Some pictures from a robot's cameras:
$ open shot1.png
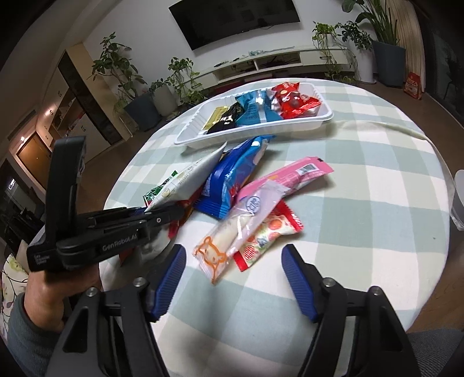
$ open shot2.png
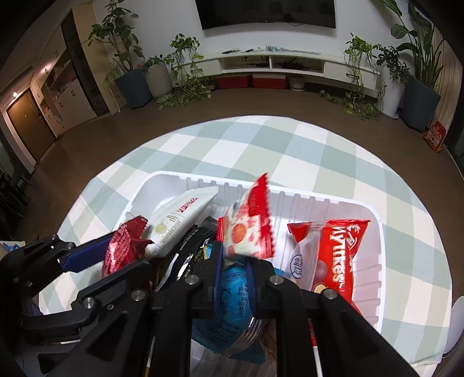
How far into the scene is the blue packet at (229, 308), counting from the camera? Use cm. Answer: 9.2 cm
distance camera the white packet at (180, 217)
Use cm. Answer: 13.6 cm
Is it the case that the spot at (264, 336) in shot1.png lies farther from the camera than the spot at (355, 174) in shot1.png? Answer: No
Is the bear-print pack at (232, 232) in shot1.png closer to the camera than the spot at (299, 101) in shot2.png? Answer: Yes
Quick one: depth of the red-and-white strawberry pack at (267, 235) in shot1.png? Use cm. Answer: 15.8 cm
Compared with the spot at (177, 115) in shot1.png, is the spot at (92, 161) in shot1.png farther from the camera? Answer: Yes
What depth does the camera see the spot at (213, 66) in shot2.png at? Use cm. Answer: 135.3 cm
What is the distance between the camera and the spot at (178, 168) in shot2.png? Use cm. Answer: 25.6 cm
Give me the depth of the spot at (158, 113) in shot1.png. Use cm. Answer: 219.4 cm
